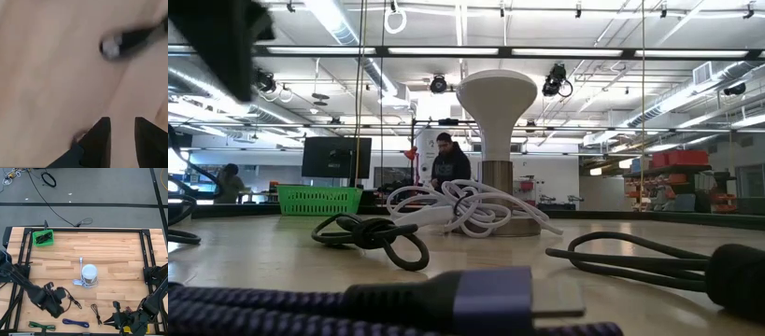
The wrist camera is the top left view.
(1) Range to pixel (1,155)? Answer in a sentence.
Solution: Its depth is about 22.4 centimetres.
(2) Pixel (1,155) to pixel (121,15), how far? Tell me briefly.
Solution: Looks like 18.8 centimetres.
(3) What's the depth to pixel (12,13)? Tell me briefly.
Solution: Somewhere near 22.2 centimetres.
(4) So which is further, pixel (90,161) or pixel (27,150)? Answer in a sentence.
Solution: Pixel (27,150) lies farther out.
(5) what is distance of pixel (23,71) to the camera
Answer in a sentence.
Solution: The depth is 22.1 centimetres.
